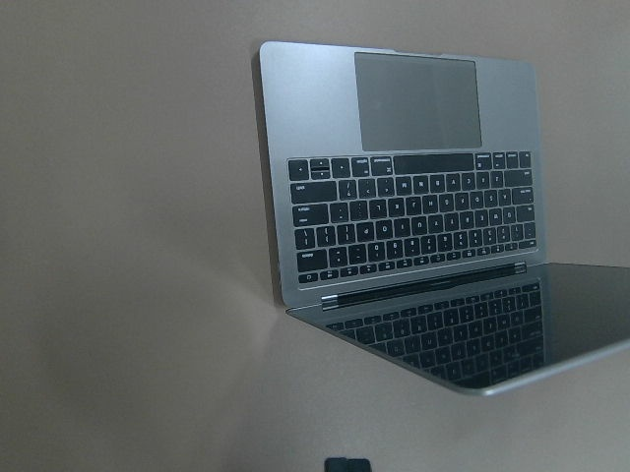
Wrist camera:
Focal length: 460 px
Prompt: How far is the spot at pixel (285, 293) from me, looking through this camera? Write numbers in words.
Response: thirty-seven centimetres

Prompt: Please tell me the depth of the spot at pixel (299, 280) as seen from the camera. Write numbers in words.
Response: thirty-seven centimetres

Prompt: whether the spot at pixel (530, 121) is farther from the viewer than the spot at pixel (205, 281)
Write 1 for yes and 0 for no.
Response: 1

Prompt: If you stretched a string from the spot at pixel (299, 280) straight to the spot at pixel (559, 108), how long would it be? Write numbers in words.
Response: thirty-six centimetres

Prompt: the spot at pixel (271, 282) vs the spot at pixel (559, 108), which is further away
Response: the spot at pixel (559, 108)

Prompt: the depth at the spot at pixel (276, 91)? Write numbers in words.
Response: thirty-six centimetres

